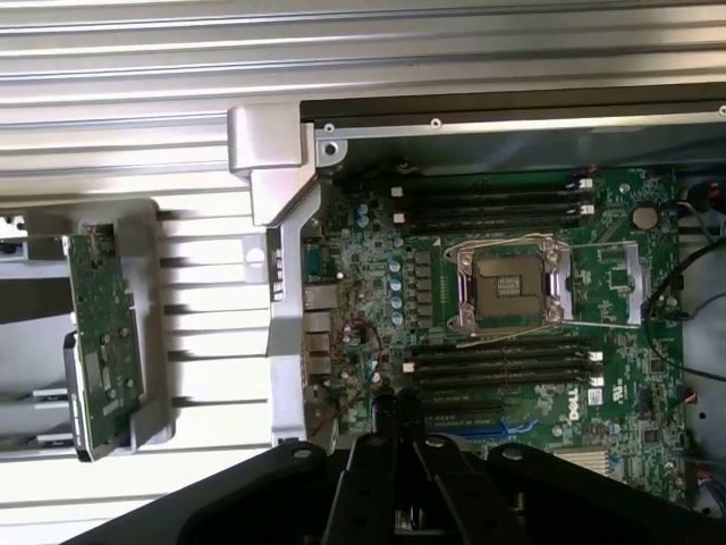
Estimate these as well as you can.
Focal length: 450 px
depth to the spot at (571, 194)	35.3 cm
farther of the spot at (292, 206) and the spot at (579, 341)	the spot at (579, 341)
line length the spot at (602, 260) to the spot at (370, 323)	19.5 cm
